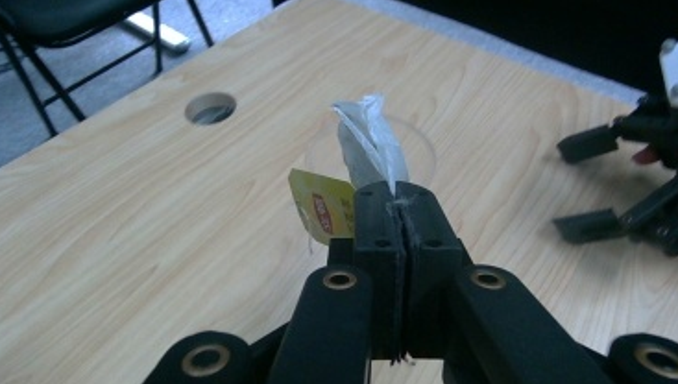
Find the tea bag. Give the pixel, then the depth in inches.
368,148, 5.0 inches

